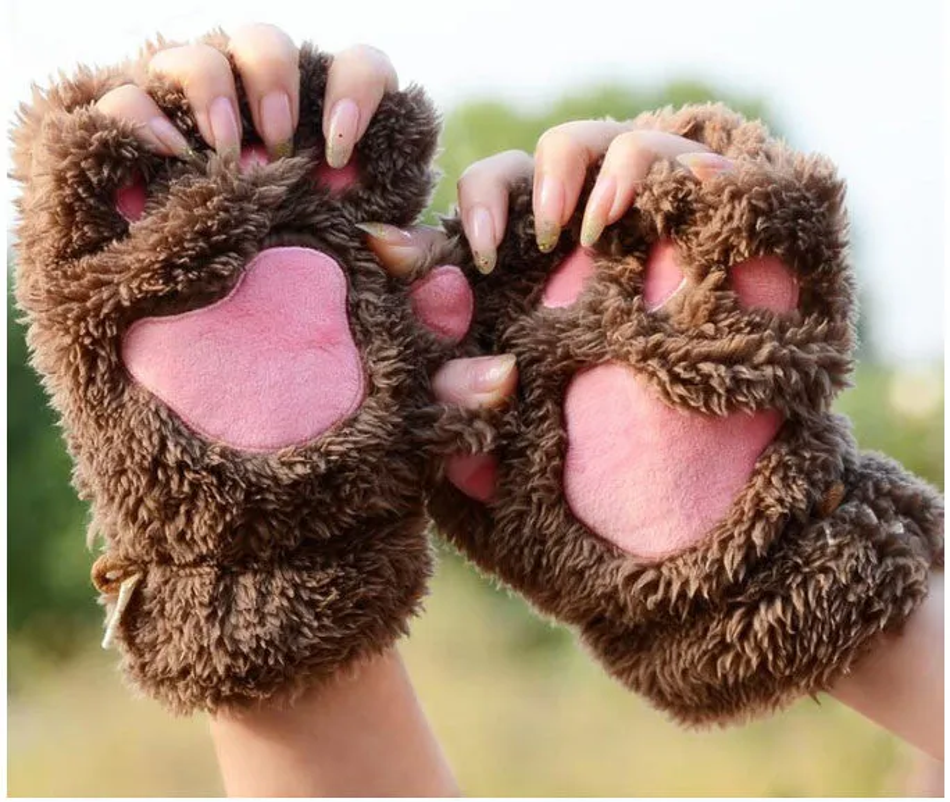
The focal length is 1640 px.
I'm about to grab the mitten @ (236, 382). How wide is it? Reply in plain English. The mitten @ (236, 382): about 113mm.
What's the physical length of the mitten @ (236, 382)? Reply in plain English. Roughly 180mm.
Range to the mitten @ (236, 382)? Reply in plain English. Roughly 446mm.
